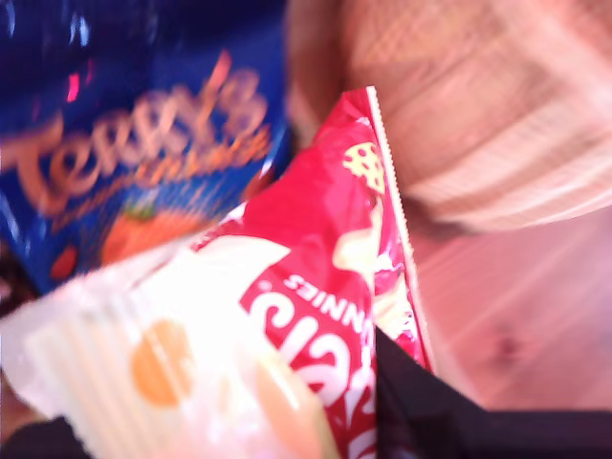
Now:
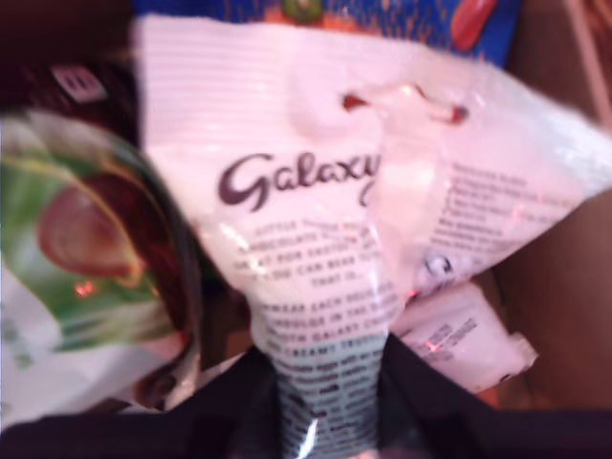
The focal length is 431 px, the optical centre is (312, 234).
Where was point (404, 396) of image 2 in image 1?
on the gripper
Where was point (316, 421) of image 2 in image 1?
out of view
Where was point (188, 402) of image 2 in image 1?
on the gripper
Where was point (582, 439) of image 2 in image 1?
on the gripper
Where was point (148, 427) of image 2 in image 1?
on the gripper
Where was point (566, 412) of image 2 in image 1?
on the gripper
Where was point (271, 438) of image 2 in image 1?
on the gripper
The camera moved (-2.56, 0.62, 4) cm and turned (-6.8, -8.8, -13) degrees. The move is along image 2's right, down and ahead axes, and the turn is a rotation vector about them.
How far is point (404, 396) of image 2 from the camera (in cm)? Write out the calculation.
In image 1: it moves with the camera, so can't triangulate
Depth ≈ 8.6 cm
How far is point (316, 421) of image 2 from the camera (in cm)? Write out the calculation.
In image 1: out of view, so can't triangulate
Depth ≈ 9.5 cm
